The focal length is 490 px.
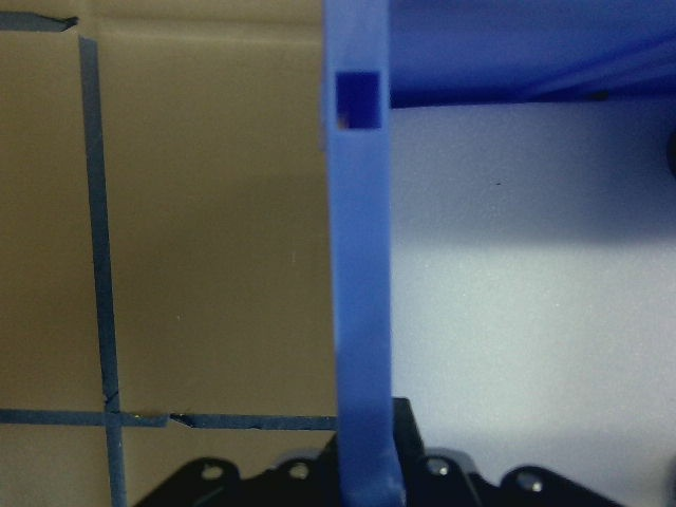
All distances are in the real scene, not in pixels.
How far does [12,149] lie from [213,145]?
11.8cm

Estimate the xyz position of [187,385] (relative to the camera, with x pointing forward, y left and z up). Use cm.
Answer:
(31.2, 9.9, -8.5)

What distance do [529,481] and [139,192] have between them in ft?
0.851

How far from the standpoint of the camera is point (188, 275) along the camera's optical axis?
299 mm

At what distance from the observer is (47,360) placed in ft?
1.010

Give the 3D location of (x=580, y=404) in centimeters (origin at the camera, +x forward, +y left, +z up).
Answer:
(23.2, -11.3, -7.2)

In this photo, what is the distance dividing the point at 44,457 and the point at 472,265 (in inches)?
11.92

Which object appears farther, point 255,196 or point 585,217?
point 255,196

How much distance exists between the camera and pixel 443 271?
0.220 m

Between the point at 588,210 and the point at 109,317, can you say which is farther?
the point at 109,317

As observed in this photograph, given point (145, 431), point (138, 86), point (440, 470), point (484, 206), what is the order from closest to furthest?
point (440, 470) < point (484, 206) < point (138, 86) < point (145, 431)

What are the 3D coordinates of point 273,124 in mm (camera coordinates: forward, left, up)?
(284, 40, 75)

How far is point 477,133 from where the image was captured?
209 millimetres

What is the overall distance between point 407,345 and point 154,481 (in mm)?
214

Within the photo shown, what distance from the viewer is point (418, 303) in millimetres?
223

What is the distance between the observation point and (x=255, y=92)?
28.1 centimetres

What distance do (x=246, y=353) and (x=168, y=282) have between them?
0.065 metres

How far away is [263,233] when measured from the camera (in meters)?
0.296

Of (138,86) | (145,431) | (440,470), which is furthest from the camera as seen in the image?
(145,431)

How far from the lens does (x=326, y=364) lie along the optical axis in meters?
0.312

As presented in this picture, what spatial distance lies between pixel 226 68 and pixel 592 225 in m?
0.209

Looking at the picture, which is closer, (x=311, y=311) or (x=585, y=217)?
(x=585, y=217)

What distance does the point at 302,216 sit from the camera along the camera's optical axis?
11.58 inches
